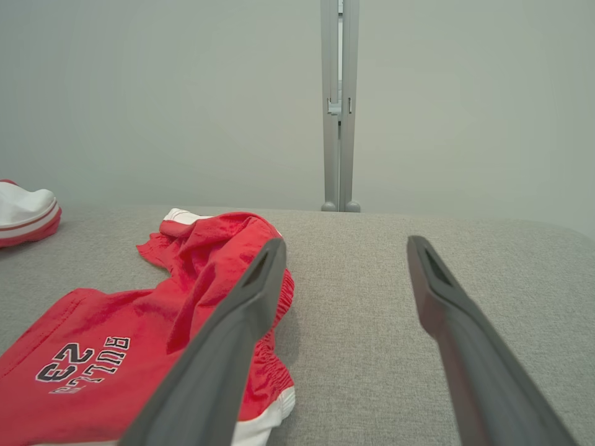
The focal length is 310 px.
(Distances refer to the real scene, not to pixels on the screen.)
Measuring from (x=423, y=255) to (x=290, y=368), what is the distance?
0.613ft

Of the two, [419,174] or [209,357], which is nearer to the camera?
[209,357]

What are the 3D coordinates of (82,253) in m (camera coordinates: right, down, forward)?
(-0.264, 0.037, 0.406)

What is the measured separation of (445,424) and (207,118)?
2.475 feet

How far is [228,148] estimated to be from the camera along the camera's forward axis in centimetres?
78.8

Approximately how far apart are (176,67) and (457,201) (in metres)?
0.751

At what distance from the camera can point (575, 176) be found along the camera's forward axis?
669mm

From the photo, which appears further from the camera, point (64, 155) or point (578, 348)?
point (64, 155)

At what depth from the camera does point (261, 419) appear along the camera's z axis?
16.8 centimetres

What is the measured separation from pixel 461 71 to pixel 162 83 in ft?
2.225

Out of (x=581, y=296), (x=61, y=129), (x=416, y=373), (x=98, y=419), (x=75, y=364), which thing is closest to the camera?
(x=98, y=419)

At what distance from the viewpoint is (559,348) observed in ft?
0.769

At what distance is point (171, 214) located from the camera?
0.440m

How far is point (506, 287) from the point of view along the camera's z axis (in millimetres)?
303

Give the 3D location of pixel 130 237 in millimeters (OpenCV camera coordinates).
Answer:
(-221, 20, 434)

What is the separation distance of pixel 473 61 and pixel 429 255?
27.99 inches

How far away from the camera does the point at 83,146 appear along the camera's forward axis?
0.852 m

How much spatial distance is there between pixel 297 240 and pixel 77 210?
1.272 feet

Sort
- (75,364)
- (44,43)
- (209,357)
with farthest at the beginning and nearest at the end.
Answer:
(44,43) → (75,364) → (209,357)

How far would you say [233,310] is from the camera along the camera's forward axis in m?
0.079

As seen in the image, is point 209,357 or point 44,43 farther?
point 44,43

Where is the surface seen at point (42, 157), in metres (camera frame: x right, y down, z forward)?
(-0.689, -0.178, 0.891)

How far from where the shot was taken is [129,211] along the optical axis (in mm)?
522
